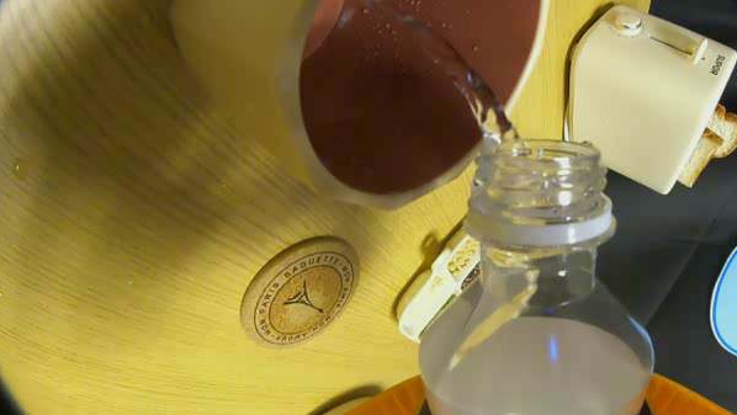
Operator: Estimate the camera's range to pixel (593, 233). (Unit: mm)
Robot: 72 mm
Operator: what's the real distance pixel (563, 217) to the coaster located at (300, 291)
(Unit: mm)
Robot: 190 mm
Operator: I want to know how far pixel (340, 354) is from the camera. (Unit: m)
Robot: 0.304 m
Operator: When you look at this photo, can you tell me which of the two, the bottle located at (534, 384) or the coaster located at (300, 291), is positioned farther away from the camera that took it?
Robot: the coaster
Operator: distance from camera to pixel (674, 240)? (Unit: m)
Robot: 0.515 m
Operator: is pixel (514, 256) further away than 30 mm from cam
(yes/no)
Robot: yes
